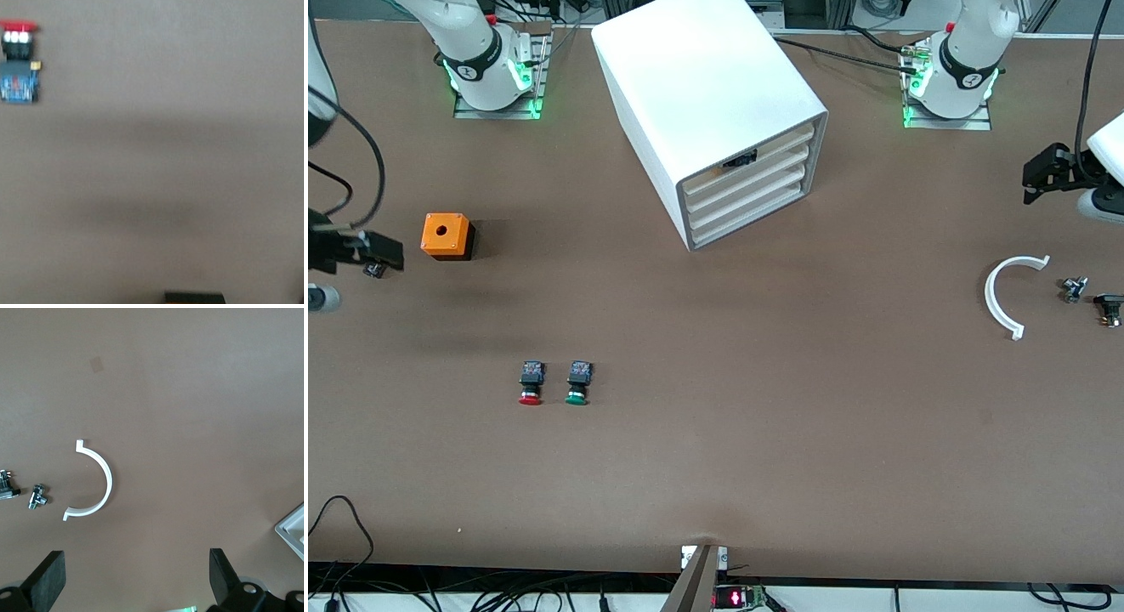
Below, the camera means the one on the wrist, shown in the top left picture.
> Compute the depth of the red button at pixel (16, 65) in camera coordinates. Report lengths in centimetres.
42.2 centimetres.
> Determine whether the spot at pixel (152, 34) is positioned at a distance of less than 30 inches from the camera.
Yep.
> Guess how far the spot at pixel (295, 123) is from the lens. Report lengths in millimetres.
464 millimetres.
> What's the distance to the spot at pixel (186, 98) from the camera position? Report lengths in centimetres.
45.7 centimetres.
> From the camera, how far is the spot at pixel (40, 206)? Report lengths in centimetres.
47.9 centimetres.
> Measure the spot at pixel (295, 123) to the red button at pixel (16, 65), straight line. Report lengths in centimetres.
29.3 centimetres.
